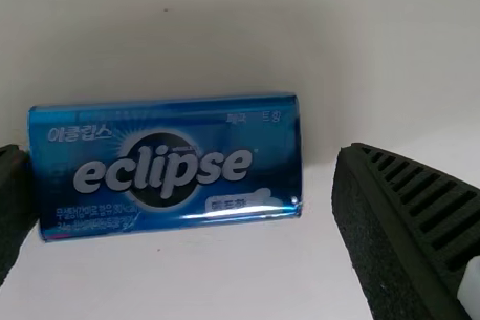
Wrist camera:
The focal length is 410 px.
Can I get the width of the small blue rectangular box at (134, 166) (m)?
0.033 m
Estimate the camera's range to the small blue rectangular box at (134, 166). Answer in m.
0.106 m
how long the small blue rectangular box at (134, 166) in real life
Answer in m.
0.070 m
